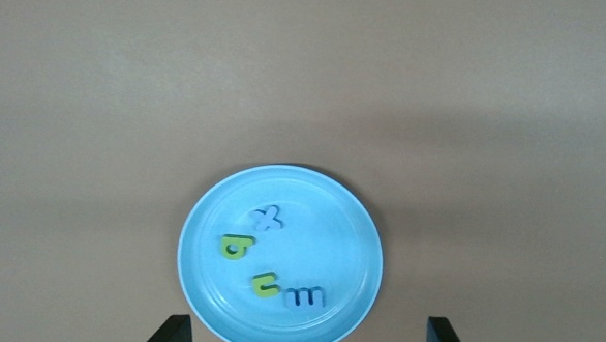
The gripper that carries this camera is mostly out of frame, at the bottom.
1. From the tips of the fingers, how far is it to the blue plate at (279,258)? [inches] Format: JSON
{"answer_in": 9.9}
